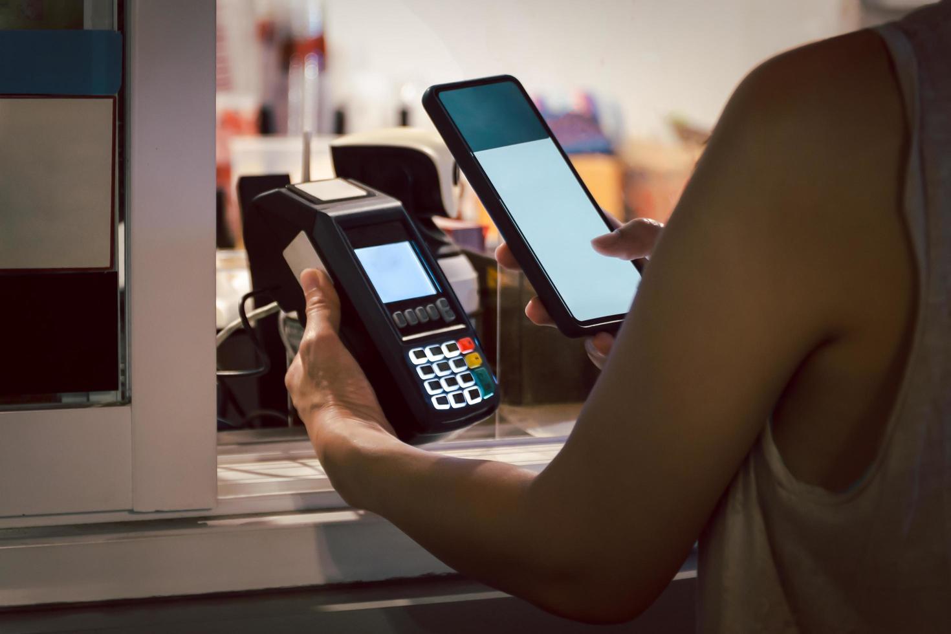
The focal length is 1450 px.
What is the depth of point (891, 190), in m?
0.509
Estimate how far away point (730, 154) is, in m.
0.511
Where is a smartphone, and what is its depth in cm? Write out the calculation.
Position in the image: (534, 200)
Opposite edges: (460, 83), (614, 328)
Size in the image = sqrt((614 - 460)**2 + (328 - 83)**2) = 289 px
True size ~ 15.0 cm
Distance from the camera = focal length * true size / size in the image = 1450 * 15.0 / 289 = 75.3 cm
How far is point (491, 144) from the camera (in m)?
0.749
